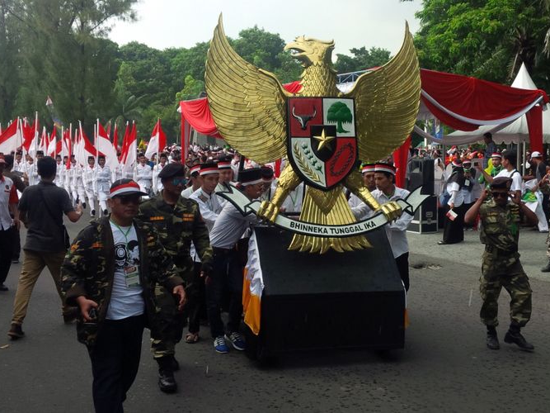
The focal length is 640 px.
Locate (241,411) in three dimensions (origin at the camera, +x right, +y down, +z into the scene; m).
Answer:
(-0.24, 1.46, 4.62)

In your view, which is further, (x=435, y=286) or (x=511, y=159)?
(x=511, y=159)

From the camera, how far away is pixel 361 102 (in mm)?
6207

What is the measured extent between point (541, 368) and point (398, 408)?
1630 mm

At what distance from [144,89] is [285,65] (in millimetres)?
15114

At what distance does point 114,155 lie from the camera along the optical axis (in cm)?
1611

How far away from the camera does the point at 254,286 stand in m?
5.67

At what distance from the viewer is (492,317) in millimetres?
5996

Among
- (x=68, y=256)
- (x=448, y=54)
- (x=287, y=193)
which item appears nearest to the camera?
(x=68, y=256)

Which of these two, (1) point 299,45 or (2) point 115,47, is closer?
(1) point 299,45

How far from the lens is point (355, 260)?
5.84 metres

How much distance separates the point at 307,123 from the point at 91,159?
45.3 feet

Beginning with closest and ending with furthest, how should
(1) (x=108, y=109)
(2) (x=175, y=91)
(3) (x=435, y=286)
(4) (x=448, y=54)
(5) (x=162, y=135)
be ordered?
(3) (x=435, y=286) < (5) (x=162, y=135) < (4) (x=448, y=54) < (1) (x=108, y=109) < (2) (x=175, y=91)

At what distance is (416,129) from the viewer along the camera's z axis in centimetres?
1089

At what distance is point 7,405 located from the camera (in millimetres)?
4755

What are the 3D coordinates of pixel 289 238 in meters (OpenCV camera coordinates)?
(0.13, 0.29, 5.88)

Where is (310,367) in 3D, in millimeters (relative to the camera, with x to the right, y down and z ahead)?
(307, 1396, 5577)

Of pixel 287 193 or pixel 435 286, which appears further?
pixel 435 286

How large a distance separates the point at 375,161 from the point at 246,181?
1.32 meters

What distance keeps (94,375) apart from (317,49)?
3714mm

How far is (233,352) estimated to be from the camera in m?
6.08

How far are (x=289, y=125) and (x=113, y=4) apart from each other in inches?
1502

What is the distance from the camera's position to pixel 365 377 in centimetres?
533
